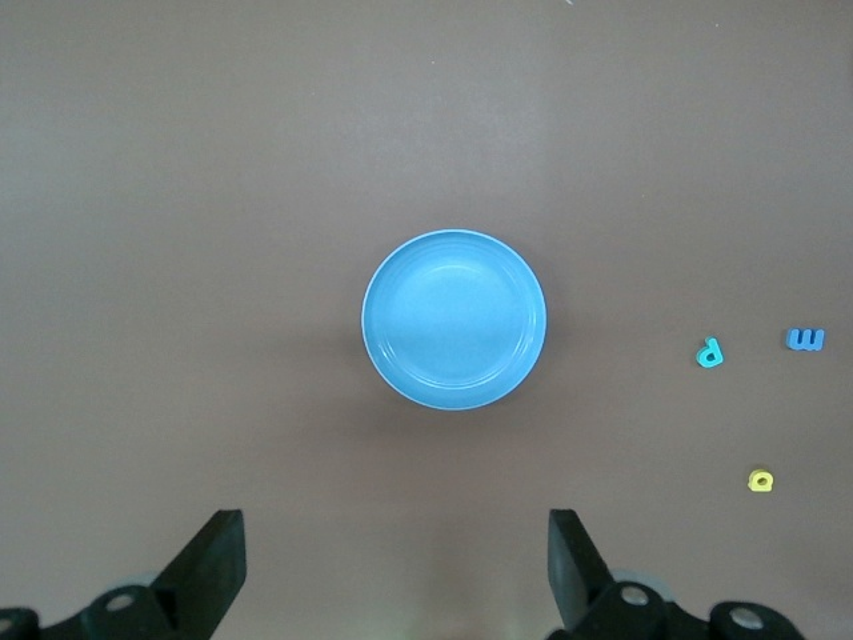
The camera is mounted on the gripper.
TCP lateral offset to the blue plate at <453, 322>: Right: 35 millimetres
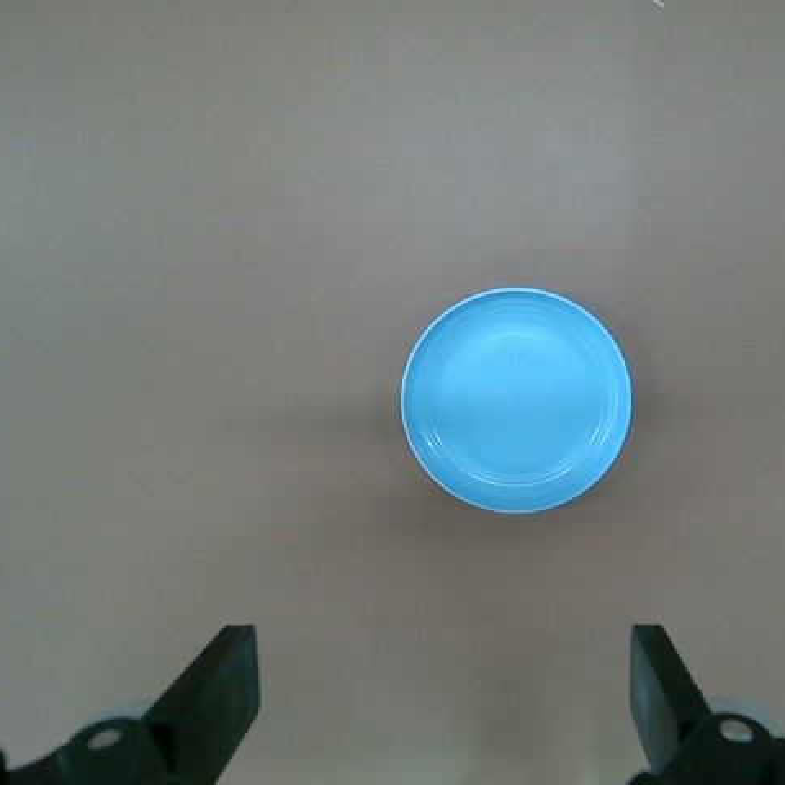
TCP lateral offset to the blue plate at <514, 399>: Right: 34 millimetres
